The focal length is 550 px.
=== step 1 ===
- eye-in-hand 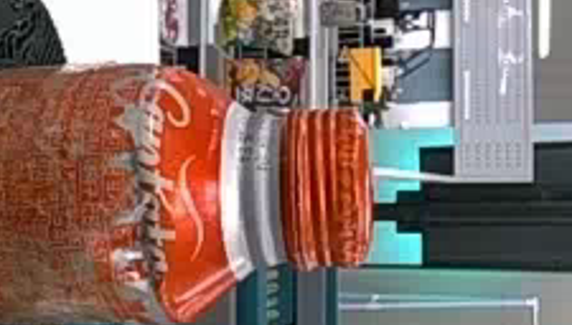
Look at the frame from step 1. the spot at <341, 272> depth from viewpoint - 2.28 metres.
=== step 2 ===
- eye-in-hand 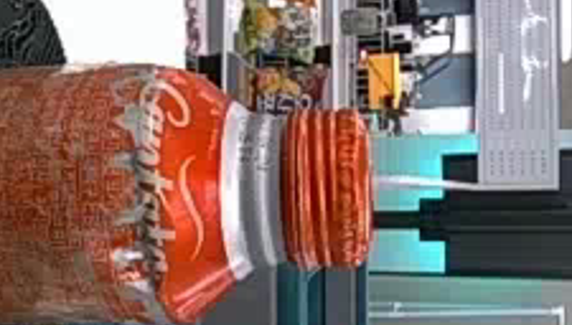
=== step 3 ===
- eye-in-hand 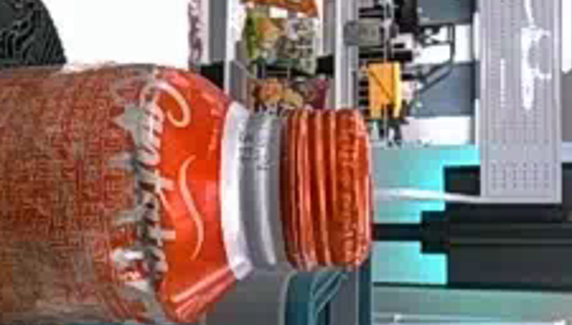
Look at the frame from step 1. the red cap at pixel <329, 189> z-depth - 0.12 metres.
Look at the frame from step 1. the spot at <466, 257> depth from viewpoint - 1.54 metres.
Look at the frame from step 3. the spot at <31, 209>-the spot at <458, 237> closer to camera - The spot at <31, 209>.
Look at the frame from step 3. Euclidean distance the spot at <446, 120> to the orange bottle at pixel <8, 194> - 8.51 metres.
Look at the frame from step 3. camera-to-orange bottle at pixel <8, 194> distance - 0.12 metres.
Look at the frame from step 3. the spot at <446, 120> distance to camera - 8.26 metres.
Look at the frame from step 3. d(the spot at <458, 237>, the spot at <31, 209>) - 1.40 metres.
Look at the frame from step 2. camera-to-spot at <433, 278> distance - 2.20 metres.
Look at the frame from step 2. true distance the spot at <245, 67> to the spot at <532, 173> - 0.81 metres.
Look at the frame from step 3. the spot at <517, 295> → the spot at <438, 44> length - 7.01 metres.
